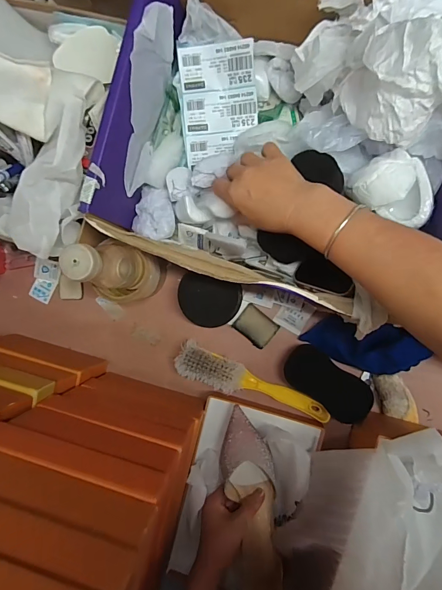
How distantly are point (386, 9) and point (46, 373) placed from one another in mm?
552

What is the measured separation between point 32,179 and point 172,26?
25.1 centimetres

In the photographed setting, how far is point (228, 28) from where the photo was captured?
0.47 metres

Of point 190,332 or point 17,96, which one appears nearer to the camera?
point 17,96

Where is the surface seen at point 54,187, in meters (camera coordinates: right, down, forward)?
(-0.200, -0.127, 0.419)

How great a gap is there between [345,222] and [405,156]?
157mm

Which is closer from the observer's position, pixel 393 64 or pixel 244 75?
pixel 393 64

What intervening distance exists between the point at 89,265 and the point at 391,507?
447 mm

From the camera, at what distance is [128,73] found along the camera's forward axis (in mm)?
393

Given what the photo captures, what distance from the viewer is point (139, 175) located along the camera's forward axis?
1.519 ft

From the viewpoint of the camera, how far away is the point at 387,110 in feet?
1.13

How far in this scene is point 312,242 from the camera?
1.137ft

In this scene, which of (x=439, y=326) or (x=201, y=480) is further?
(x=201, y=480)

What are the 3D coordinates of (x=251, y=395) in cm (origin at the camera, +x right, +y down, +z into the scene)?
(4.6, 15.5, 53.0)

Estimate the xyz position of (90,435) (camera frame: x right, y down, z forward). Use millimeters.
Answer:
(-131, 142, 343)

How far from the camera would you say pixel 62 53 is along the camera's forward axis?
0.46 meters

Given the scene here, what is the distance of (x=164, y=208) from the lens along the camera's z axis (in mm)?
488

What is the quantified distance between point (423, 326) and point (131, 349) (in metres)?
0.41

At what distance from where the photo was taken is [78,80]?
0.44 metres

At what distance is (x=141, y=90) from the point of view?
41.8 cm

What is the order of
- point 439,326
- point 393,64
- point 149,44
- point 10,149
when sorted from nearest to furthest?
point 439,326 < point 393,64 < point 149,44 < point 10,149

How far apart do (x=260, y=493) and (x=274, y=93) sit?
0.56 metres

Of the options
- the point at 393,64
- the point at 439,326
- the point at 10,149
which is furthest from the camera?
the point at 10,149
